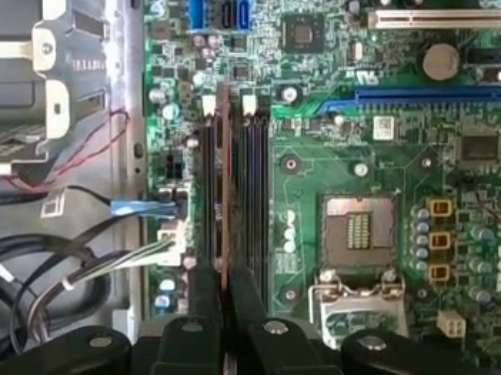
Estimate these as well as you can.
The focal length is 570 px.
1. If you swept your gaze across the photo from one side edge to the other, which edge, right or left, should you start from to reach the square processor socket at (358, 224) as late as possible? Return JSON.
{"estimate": "left"}
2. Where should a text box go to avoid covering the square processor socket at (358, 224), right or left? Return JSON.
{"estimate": "left"}
